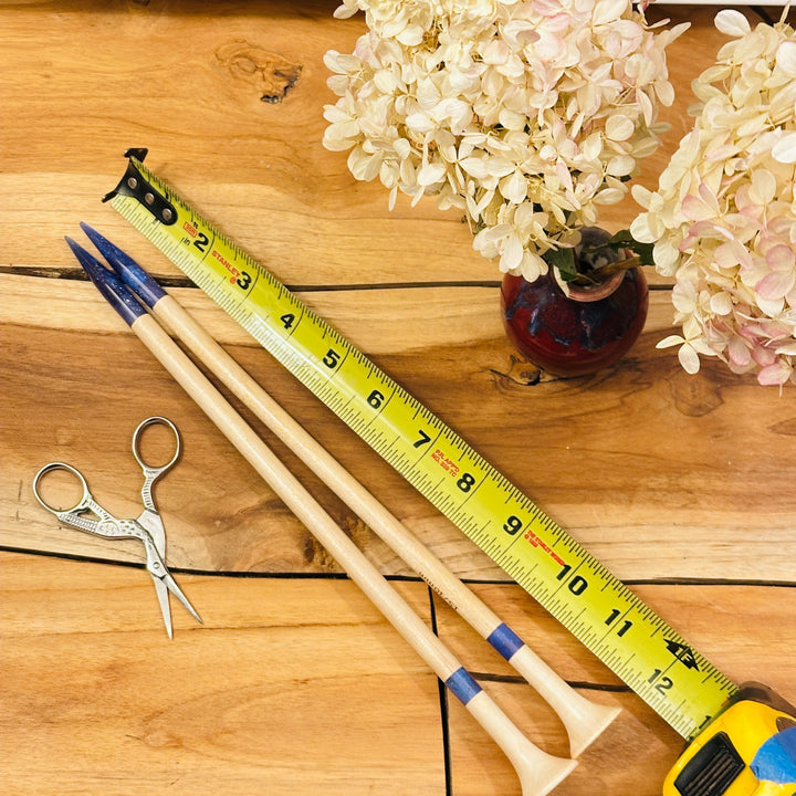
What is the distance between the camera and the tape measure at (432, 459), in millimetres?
about 518 mm

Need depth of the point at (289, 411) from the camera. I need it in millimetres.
about 535 mm

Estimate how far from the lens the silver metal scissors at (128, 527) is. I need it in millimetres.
about 517 mm

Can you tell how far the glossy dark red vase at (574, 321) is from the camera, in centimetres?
about 48.8 cm

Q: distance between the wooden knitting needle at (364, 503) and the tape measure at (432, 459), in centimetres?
about 3.4 cm

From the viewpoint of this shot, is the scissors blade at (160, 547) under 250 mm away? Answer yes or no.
no

